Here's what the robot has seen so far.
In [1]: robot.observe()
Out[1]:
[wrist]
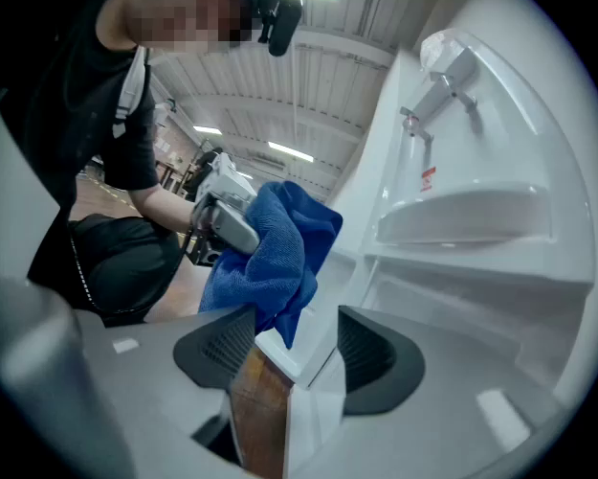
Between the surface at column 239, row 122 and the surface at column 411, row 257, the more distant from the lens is the surface at column 239, row 122.
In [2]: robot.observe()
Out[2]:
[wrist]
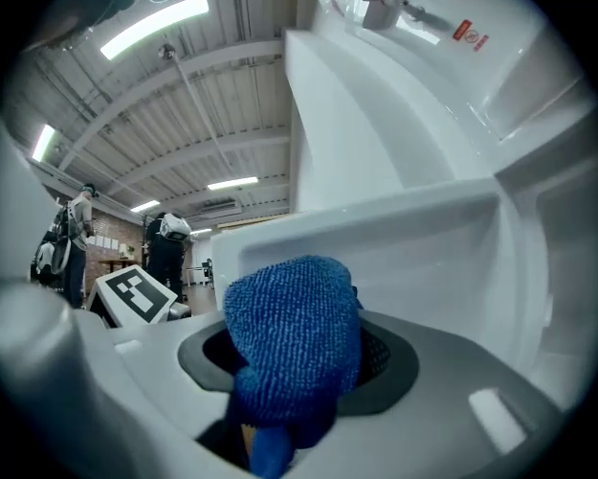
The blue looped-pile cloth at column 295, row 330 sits 0.06m from the camera.
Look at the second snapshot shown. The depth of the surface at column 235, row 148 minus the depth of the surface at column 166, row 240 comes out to 0.91m.
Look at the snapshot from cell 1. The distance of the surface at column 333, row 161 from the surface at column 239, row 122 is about 2.42m.
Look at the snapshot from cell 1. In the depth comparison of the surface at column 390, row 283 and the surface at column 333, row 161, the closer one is the surface at column 390, row 283.
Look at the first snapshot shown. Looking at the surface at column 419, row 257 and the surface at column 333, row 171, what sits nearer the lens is the surface at column 419, row 257.
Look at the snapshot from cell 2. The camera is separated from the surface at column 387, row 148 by 0.26m.
